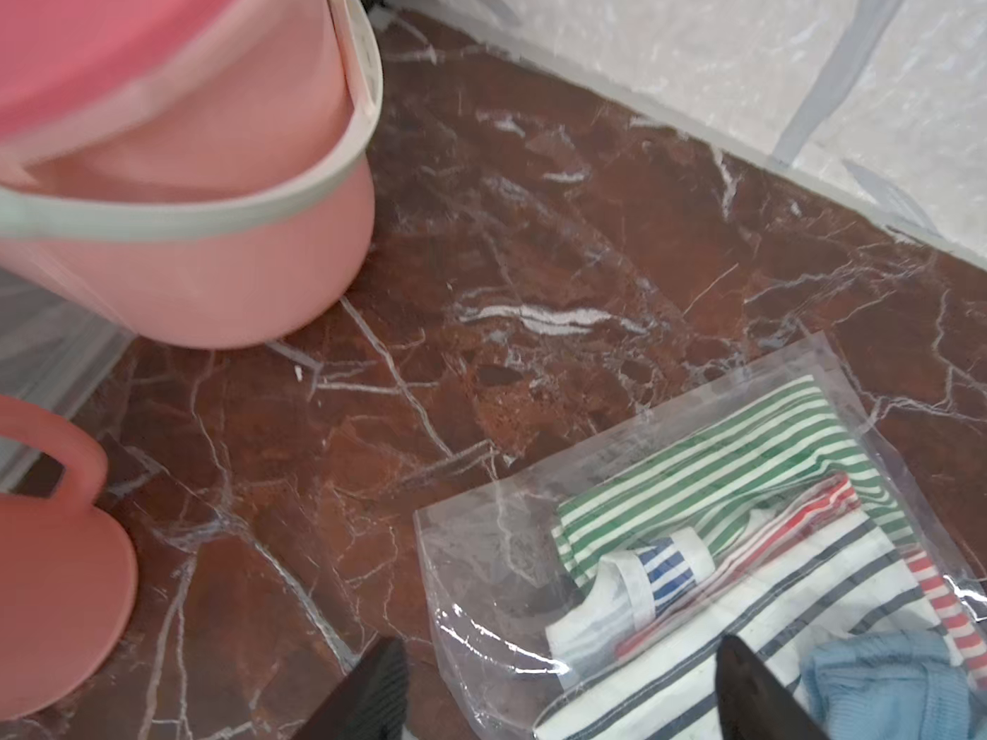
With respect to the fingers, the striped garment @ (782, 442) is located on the right.
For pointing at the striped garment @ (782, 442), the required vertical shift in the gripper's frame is down.
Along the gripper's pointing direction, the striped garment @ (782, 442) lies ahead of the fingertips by 17.8 cm.
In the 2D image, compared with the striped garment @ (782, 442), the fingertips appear lower.
